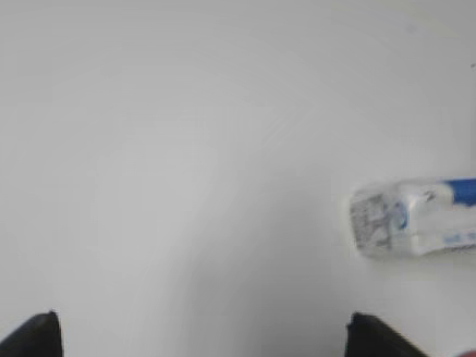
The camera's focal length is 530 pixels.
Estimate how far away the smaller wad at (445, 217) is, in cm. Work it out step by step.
Physical size ≈ 3.5 cm
Opposite edges: (442, 180), (449, 250)
Size in pixels = √((449 - 442)² + (250 - 180)²) = 70 px
Depth = focal length · physical size / size in pixels = 530 · 3.5 / 70 = 26.5 cm
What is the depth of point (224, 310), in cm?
37.1
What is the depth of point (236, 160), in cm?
37.7
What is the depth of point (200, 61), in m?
0.382
